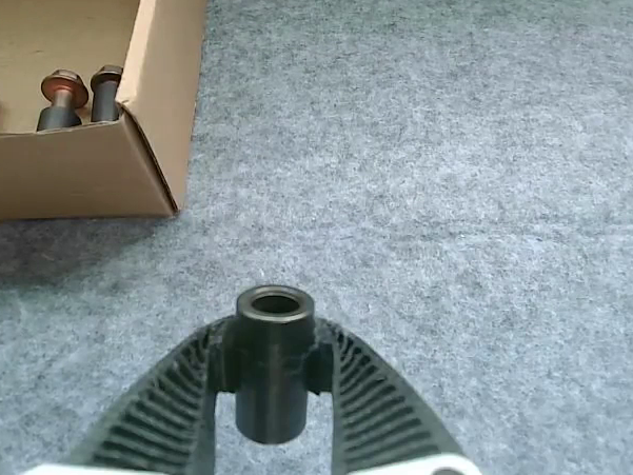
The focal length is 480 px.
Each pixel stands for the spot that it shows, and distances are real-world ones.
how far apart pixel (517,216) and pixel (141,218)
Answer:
Approximately 15.6 cm.
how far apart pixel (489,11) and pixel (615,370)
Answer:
Approximately 19.6 cm.
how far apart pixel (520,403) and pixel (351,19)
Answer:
Approximately 20.7 cm.
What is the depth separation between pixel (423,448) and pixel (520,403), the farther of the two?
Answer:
Approximately 8.3 cm.
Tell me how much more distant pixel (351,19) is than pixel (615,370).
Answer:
Approximately 9.3 cm.
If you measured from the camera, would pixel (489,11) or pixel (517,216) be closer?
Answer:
Pixel (517,216).
